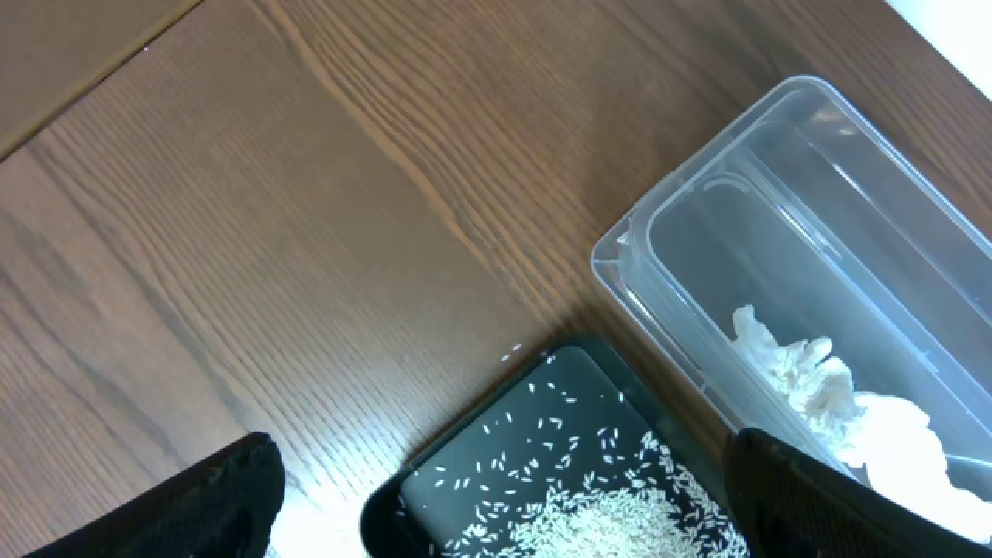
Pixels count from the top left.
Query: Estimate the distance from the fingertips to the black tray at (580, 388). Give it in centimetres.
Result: About 24.9cm.
